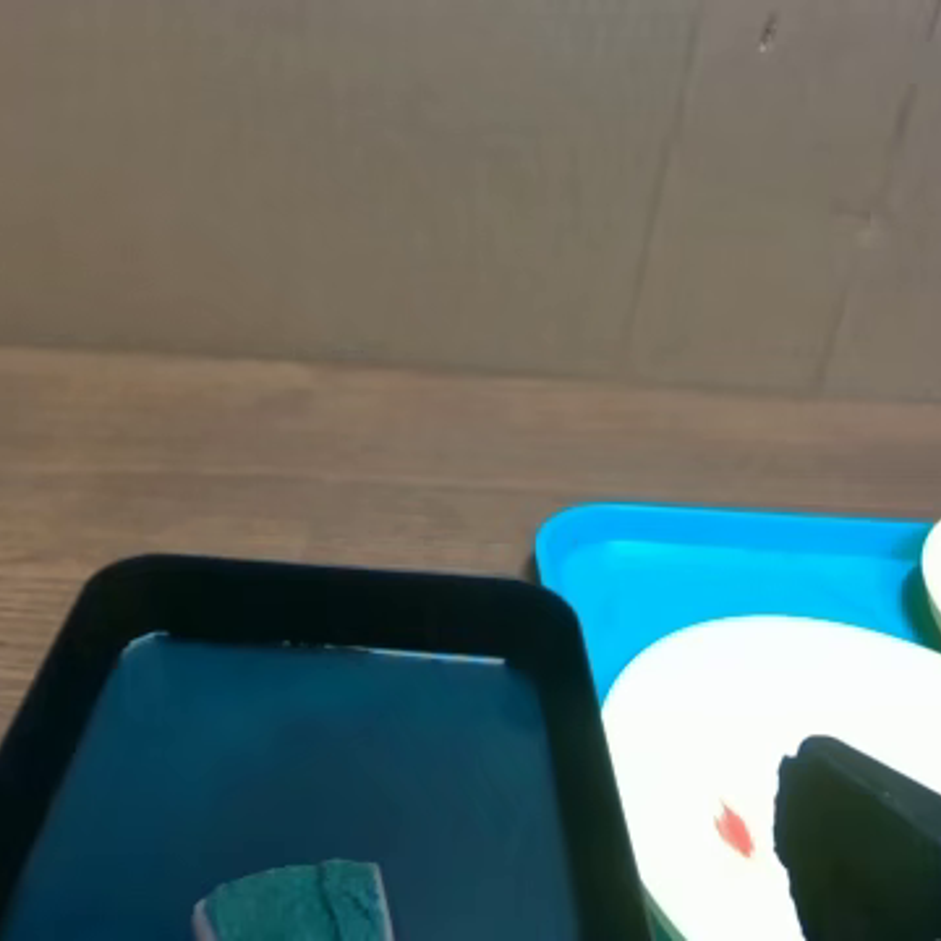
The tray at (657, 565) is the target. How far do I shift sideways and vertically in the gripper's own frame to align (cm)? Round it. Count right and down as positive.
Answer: [14, 15]
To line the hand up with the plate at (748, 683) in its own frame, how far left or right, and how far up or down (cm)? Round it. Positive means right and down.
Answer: [15, 14]
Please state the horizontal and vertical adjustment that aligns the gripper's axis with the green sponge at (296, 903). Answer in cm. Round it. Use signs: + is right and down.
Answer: [-2, 13]
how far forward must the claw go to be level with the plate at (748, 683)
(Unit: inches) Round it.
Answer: 7
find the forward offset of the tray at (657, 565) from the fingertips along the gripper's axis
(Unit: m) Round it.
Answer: 0.28
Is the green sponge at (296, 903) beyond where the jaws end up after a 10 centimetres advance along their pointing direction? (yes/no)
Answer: no
